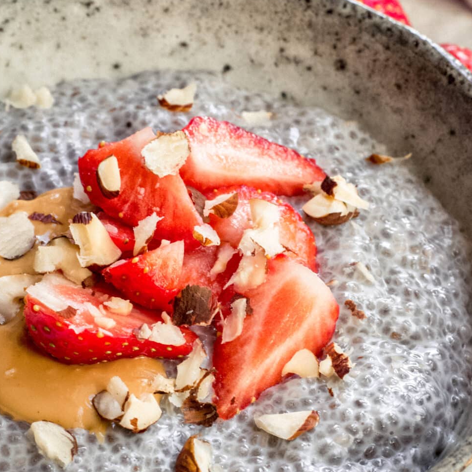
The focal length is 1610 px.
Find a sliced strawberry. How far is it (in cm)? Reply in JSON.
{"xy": [91, 326], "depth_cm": 32.3}
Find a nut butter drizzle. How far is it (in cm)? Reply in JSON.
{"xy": [16, 351], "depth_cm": 33.0}
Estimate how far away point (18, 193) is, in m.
0.356
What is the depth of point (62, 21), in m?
0.379
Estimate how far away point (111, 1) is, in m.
0.379
